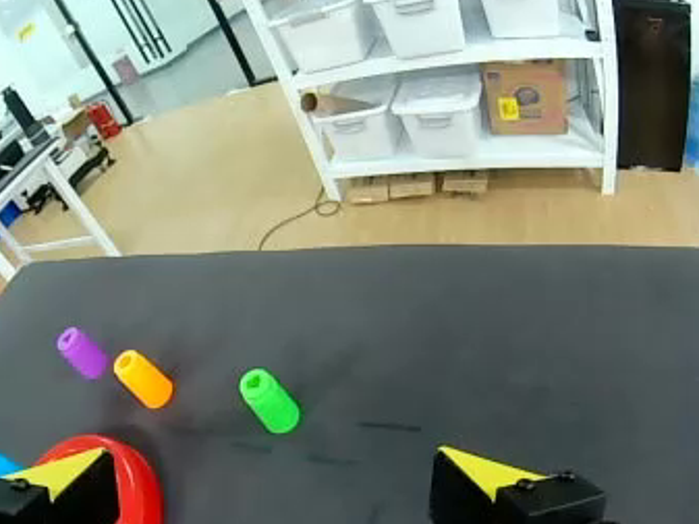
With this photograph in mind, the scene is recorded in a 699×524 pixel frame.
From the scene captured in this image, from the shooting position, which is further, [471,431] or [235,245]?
[235,245]

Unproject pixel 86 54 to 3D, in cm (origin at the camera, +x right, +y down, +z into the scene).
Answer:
(-238.3, -205.7, 327.6)

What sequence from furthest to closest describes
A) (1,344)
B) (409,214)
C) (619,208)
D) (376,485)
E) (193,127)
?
1. (193,127)
2. (409,214)
3. (619,208)
4. (1,344)
5. (376,485)

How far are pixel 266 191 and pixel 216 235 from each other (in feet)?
1.072

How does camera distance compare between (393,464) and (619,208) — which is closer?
(393,464)

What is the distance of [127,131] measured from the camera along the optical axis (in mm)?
3923

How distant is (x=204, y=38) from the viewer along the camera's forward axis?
3.210 m

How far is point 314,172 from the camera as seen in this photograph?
80.70 inches

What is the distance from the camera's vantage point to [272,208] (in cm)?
193.3

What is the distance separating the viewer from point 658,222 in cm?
120.6

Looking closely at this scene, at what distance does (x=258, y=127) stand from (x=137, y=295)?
2.397 meters

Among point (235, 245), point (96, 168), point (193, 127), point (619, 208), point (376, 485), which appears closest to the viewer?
point (376, 485)

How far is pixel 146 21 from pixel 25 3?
4.746 feet

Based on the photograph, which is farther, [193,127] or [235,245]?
[193,127]

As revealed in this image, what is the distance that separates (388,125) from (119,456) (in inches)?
56.60

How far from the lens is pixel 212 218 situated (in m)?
2.037

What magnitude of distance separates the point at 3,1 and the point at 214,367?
4.904 m

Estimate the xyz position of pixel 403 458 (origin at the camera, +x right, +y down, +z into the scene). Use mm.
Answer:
(39, 129, 269)

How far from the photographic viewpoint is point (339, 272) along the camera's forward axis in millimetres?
418

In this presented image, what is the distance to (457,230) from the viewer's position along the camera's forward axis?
4.819 ft

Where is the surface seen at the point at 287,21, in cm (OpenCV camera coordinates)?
(-17.7, -79.9, 128.4)

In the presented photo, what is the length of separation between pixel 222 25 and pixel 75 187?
180.4 cm

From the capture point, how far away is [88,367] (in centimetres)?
39.2
